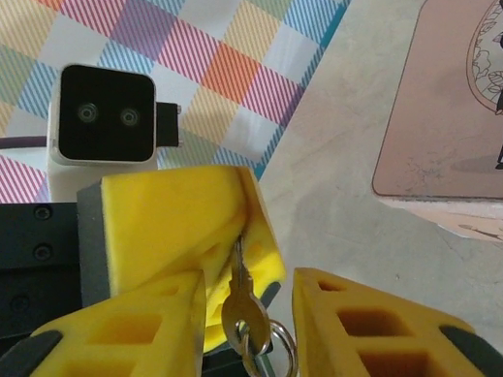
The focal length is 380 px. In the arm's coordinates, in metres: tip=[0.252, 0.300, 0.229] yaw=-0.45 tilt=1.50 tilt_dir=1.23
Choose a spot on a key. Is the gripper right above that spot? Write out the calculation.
Key: at (244, 300)
Going straight down, the gripper lands at: (247, 289)
Error right in the image ≈ 0.002 m
Error up in the image ≈ -0.004 m
Image right, in the arm's axes = (cos(yaw), sin(yaw)) = (cos(-0.45), sin(-0.45)) = (0.900, -0.435)
Image up, in the arm's axes = (-sin(yaw), cos(yaw)) = (0.435, 0.900)
Move = error right × image right + error up × image up = 0.002 × (0.900, -0.435) + (-0.004) × (0.435, 0.900) = (0.000, -0.004) m
Goal = tip + move = (0.252, 0.300) + (0.000, -0.004) = (0.252, 0.296) m
Distance to move = √(0.000² + (-0.004)²) = 0.004 m
Lined up (within 0.02 m)? 0.004 < 0.02, so yes
